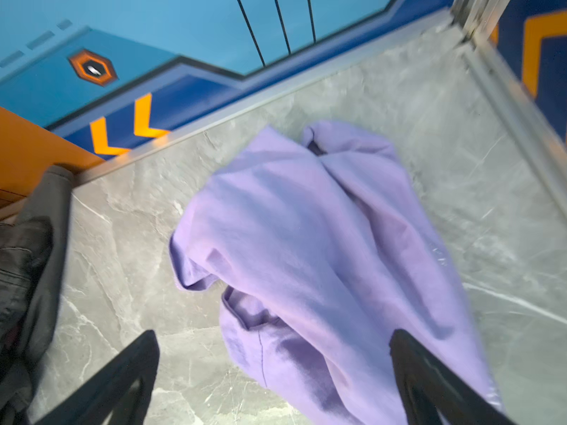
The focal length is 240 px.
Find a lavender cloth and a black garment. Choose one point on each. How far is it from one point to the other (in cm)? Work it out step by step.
Lavender cloth: pixel (311, 231), depth: about 19.3 cm
Black garment: pixel (2, 267), depth: about 32.4 cm
Offset in the image plane: about 40.5 cm
Depth offset = 32.4 - 19.3 = 13.1 cm
Total distance = sqrt(offset in the image plane^2 + depth offset^2) = sqrt(40.5^2 + 13.1^2) = 42.6 cm
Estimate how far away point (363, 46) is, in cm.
32.2
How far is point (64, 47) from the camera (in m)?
0.259
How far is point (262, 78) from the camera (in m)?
0.347
